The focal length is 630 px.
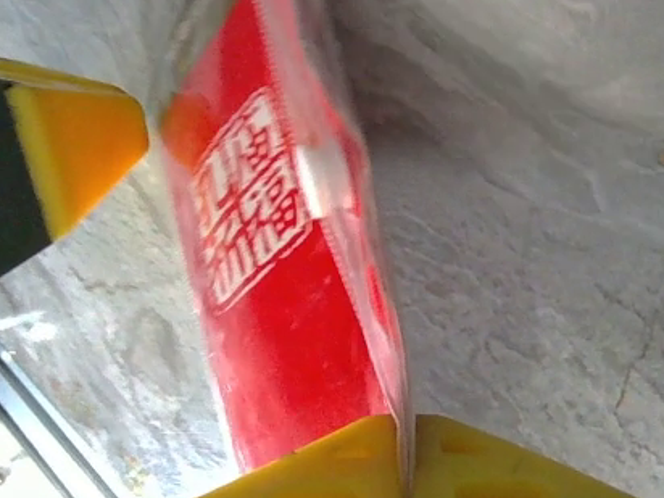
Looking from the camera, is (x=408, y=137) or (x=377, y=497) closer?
(x=377, y=497)

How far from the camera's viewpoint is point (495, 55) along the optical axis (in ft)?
0.354

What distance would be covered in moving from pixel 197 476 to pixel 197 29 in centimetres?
14.1

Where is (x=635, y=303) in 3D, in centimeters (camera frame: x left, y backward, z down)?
(-5.1, -10.1, 0.9)

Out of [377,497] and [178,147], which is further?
[178,147]

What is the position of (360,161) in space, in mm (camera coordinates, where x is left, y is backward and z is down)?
(-5, -116, -16)

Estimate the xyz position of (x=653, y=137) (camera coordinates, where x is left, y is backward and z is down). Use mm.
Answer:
(-50, -93, -17)

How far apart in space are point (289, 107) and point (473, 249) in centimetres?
4.5

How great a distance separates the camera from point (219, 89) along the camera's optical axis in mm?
140

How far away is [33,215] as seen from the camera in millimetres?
144

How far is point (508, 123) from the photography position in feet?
0.359

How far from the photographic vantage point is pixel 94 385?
25.2 cm

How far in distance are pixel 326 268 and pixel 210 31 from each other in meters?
0.068

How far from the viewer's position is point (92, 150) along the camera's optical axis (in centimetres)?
15.3

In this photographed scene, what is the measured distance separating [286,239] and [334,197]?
0.015m

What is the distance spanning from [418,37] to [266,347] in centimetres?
7.0

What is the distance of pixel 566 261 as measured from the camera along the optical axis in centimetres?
10.8

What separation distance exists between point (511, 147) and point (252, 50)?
58 mm

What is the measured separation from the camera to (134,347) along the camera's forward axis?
0.733 ft

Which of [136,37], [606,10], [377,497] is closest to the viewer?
[377,497]

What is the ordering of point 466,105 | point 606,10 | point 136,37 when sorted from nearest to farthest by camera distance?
point 606,10, point 466,105, point 136,37

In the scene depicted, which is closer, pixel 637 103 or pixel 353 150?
pixel 637 103

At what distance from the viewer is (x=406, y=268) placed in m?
0.133
